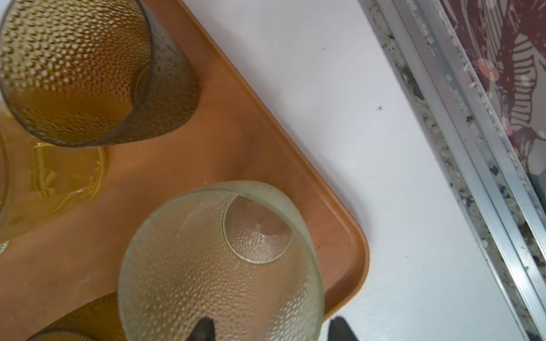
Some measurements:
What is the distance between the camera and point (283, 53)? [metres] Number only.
0.227
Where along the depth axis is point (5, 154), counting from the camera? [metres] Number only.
0.152
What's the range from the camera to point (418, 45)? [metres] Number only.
0.259
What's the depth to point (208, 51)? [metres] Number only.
0.229
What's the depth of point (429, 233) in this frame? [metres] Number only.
0.225
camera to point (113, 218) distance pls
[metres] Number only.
0.247
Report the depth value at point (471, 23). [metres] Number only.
0.227
